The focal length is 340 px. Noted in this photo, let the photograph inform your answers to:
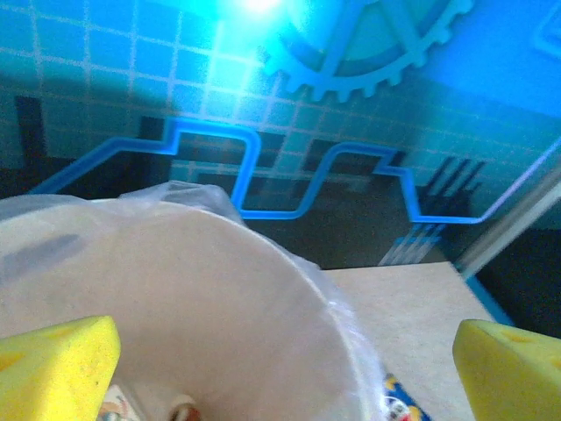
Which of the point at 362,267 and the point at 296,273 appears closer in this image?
the point at 296,273

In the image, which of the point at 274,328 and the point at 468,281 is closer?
the point at 274,328

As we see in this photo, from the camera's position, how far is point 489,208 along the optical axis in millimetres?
739

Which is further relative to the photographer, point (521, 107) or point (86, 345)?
point (521, 107)

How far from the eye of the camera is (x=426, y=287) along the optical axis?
0.768 metres

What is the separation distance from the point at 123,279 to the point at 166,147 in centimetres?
16.4

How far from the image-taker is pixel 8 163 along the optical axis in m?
0.347

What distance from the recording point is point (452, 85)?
0.464 meters

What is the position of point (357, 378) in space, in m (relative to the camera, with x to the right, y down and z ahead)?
(0.047, 0.104, 0.209)

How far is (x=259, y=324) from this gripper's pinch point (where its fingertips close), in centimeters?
22.4

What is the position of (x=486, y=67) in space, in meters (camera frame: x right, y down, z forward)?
(0.280, -0.194, 0.460)

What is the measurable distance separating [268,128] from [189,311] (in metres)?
0.231

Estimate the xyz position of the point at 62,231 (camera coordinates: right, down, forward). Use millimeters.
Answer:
(-151, 15, 234)

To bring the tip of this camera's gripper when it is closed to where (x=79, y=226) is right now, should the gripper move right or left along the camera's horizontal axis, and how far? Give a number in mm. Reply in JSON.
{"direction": "left", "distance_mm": 142}

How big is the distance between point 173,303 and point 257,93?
242 mm

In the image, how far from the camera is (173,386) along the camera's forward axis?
15.87 inches

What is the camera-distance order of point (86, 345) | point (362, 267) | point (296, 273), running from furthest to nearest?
point (362, 267), point (296, 273), point (86, 345)

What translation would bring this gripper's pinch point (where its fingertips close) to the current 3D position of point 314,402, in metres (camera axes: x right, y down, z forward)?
(0.022, 0.096, 0.136)

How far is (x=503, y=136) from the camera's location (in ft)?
1.892

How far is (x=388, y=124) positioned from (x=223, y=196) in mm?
296

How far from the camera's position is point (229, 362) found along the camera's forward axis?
350 millimetres

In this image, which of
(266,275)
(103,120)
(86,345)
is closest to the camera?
(86,345)

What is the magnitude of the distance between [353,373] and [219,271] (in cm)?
14.4

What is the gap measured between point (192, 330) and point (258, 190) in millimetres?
213

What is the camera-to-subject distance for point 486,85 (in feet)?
1.586

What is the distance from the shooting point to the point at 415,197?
62.4 centimetres

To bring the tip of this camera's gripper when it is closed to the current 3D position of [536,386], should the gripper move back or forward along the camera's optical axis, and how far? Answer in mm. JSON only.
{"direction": "back", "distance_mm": 28}
